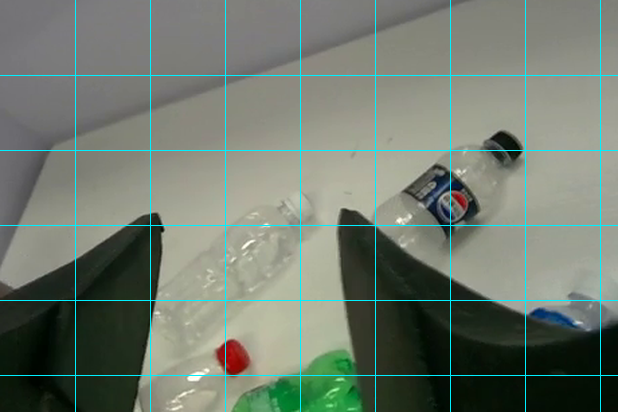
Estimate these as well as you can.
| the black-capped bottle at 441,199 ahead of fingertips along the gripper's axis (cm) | 18 |
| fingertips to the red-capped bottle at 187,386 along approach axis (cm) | 7 |
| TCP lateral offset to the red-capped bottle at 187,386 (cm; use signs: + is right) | -7 |
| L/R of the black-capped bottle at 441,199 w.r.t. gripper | right |
